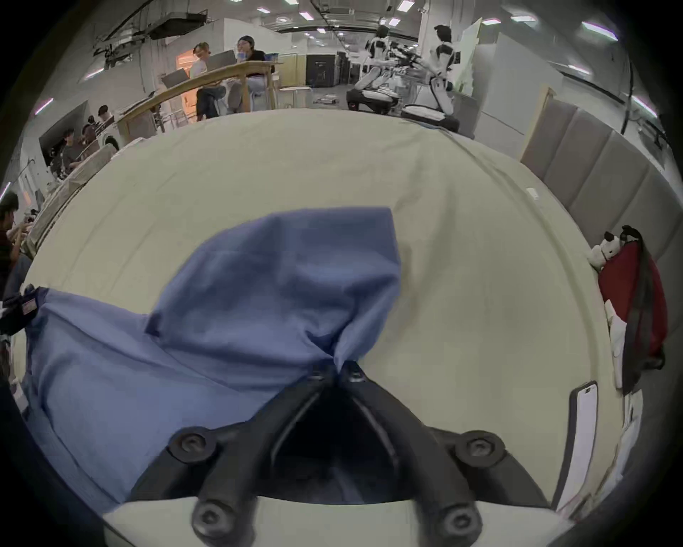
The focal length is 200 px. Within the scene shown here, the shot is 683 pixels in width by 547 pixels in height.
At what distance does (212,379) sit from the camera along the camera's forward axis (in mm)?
92

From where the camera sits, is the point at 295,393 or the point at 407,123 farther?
the point at 407,123

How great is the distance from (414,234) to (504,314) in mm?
111

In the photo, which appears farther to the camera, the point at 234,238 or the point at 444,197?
the point at 444,197

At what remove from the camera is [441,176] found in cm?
26.5

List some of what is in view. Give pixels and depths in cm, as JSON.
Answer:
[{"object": "sleeve", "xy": [296, 266], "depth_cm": 12.9}]

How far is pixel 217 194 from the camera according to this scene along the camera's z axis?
0.659 ft

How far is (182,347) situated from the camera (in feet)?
0.32

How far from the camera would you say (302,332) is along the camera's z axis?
0.366ft

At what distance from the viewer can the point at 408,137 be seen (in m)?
0.37

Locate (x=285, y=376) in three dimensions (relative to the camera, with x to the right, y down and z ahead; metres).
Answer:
(-0.031, 0.057, 0.100)

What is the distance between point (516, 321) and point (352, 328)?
153mm

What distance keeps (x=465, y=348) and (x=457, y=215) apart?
15.6cm

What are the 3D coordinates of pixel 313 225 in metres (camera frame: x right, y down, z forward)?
(-0.019, -0.033, 0.134)

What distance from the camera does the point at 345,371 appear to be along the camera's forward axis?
0.10 meters

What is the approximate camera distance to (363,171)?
0.801 ft

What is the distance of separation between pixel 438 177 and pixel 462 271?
177 millimetres
